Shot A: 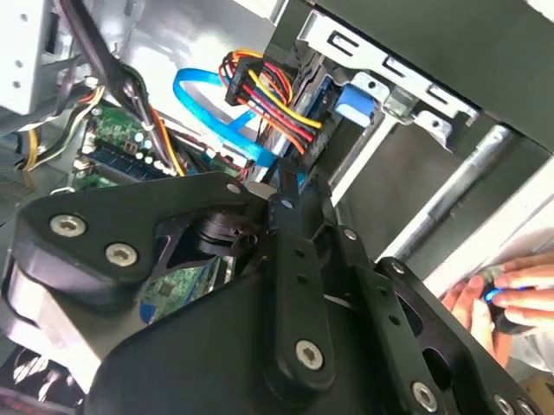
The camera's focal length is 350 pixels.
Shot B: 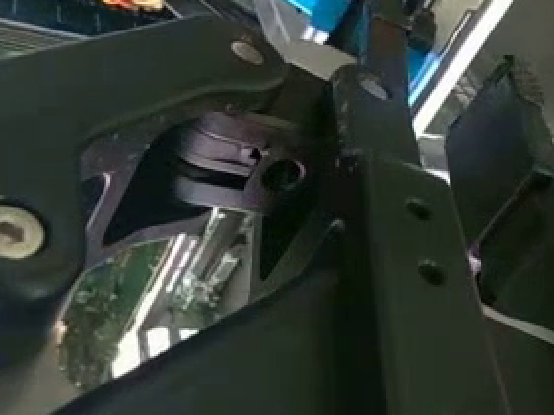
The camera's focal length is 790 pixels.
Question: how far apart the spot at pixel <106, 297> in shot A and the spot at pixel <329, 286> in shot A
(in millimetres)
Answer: 68 mm

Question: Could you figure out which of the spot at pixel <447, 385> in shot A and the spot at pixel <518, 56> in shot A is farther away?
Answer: the spot at pixel <518, 56> in shot A

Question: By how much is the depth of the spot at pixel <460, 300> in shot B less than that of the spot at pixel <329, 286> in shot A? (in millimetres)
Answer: 32 mm

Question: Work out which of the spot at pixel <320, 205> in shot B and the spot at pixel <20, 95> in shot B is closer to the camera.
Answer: the spot at pixel <20, 95> in shot B

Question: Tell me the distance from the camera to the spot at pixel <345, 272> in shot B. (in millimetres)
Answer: 84 mm

